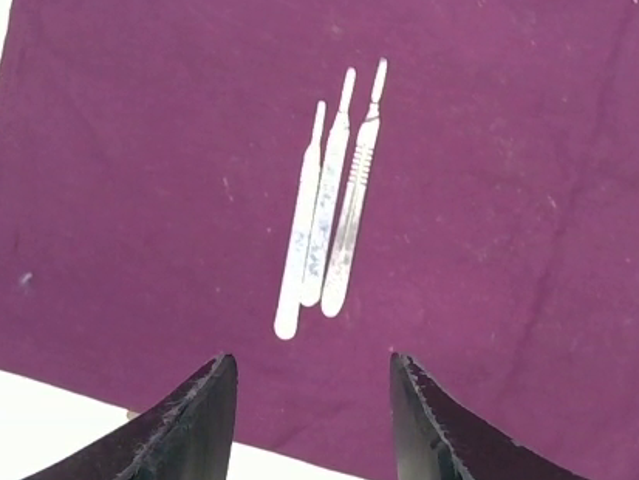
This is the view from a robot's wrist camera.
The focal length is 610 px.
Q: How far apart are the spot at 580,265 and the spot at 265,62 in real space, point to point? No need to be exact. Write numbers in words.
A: one hundred ninety-five millimetres
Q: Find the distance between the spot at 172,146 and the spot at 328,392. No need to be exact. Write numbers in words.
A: one hundred fifty-five millimetres
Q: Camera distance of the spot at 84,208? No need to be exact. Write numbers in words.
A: three hundred twenty-eight millimetres
